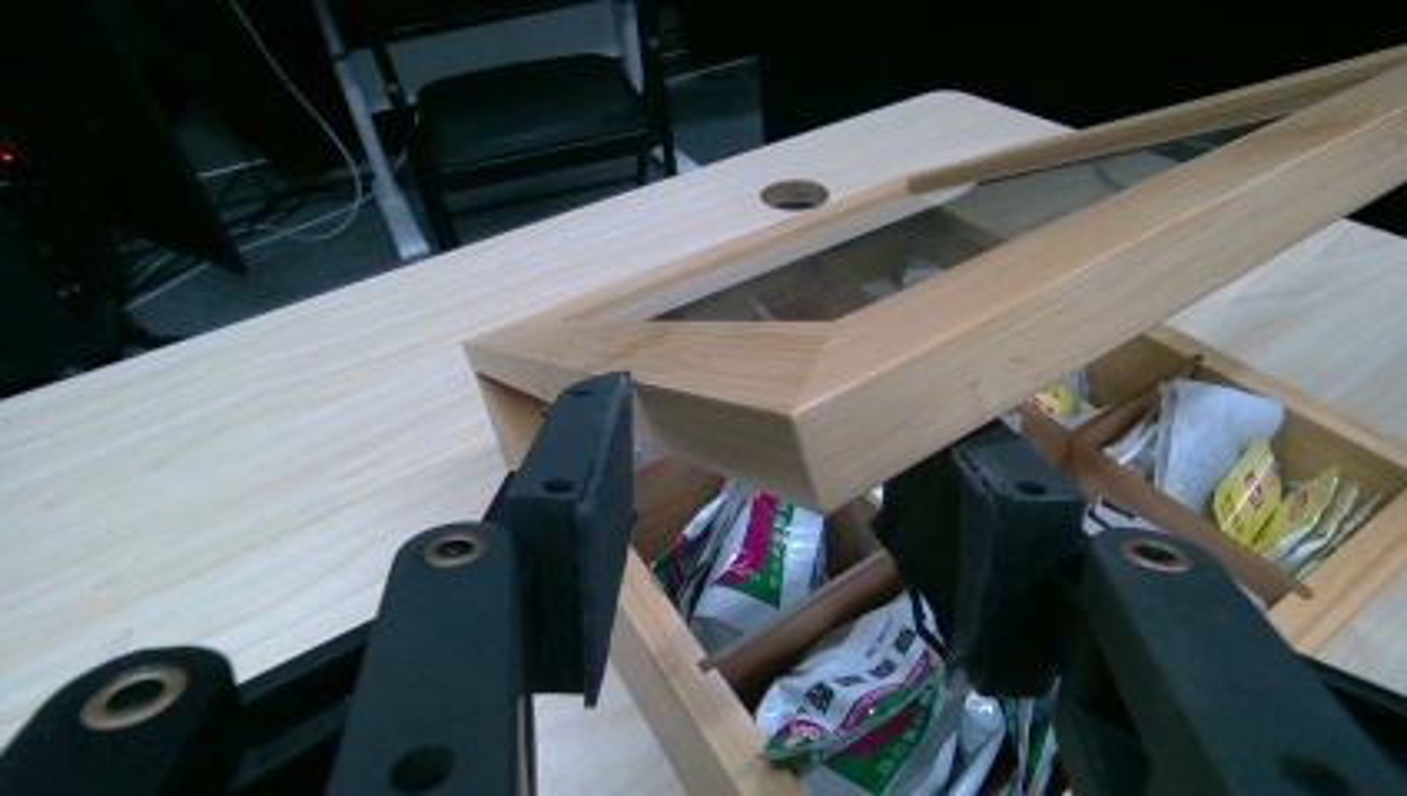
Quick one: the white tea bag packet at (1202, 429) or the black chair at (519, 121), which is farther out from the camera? black chair
